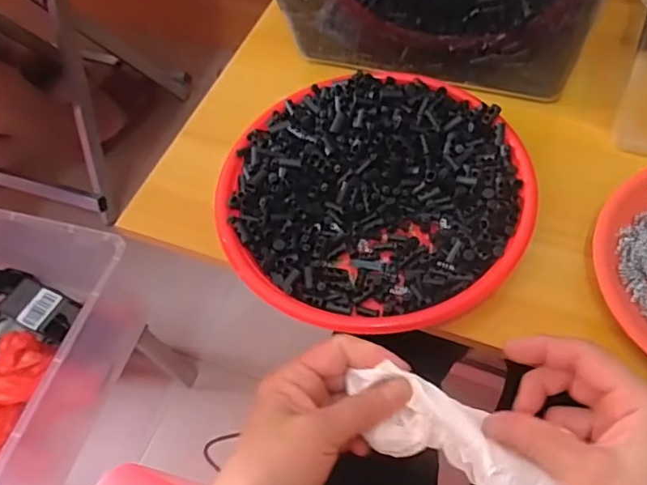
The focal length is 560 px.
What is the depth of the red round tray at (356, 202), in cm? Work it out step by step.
Edge pixels: (214, 202), (537, 202)
True size ~ 25.0 cm
Apparent size = 537 - 214 = 323 px
Depth = focal length * true size / apparent size = 560 * 25.0 / 323 = 43.3 cm
